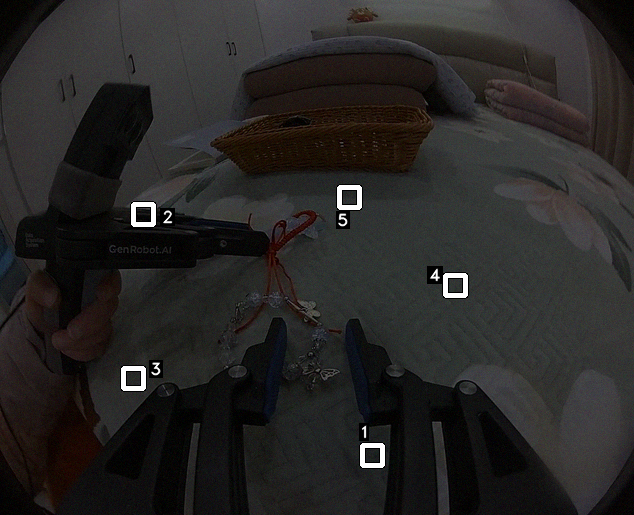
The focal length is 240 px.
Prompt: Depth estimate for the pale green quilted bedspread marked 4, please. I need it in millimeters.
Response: 132

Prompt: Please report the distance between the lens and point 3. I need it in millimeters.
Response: 113

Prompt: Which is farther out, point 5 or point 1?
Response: point 5

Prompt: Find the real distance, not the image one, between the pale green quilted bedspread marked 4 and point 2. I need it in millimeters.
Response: 223

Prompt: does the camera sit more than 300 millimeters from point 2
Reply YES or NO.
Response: NO

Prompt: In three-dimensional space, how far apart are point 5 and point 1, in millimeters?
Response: 210

